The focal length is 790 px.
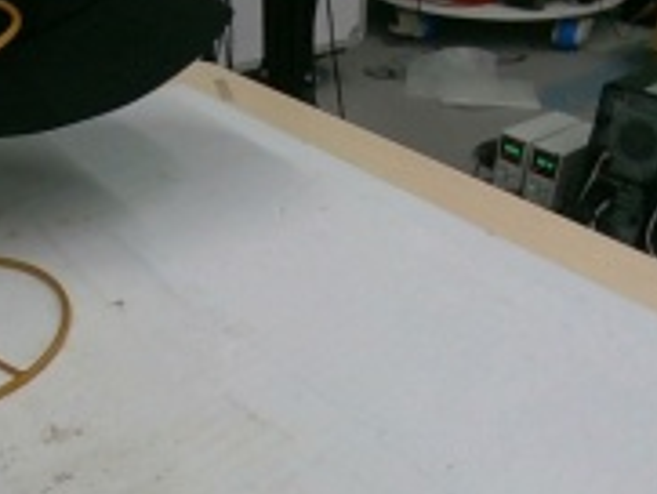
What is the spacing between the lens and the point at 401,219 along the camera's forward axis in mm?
589

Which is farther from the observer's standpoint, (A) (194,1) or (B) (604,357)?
(A) (194,1)

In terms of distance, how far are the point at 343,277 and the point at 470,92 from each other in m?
2.38

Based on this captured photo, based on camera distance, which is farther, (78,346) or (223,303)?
(223,303)

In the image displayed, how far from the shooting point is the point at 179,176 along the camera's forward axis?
639 mm

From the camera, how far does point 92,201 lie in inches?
23.58

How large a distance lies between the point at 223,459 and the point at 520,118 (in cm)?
238.0

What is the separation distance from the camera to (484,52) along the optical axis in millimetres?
3124

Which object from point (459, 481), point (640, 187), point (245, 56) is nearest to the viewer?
point (459, 481)

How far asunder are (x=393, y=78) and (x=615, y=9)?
1.10 metres

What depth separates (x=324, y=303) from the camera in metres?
0.49

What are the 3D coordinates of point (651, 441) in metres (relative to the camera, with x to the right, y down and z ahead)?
(0.157, 0.097, 0.403)

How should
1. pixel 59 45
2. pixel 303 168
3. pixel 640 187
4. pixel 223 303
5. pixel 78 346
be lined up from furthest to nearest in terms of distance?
pixel 640 187 → pixel 303 168 → pixel 59 45 → pixel 223 303 → pixel 78 346

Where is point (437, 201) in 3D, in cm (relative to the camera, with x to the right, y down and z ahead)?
(8.2, -3.4, 64.0)

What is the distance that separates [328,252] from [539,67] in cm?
264.2

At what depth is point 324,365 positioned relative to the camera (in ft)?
1.45

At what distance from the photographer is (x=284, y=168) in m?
0.66

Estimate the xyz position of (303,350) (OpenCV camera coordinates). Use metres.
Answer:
(-0.016, 0.060, 0.452)

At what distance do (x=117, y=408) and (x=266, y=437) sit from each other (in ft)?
0.27

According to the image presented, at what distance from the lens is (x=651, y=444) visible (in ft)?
1.32

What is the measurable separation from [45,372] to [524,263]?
12.42 inches

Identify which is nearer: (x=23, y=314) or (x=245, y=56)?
(x=23, y=314)

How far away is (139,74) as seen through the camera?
1.789 feet
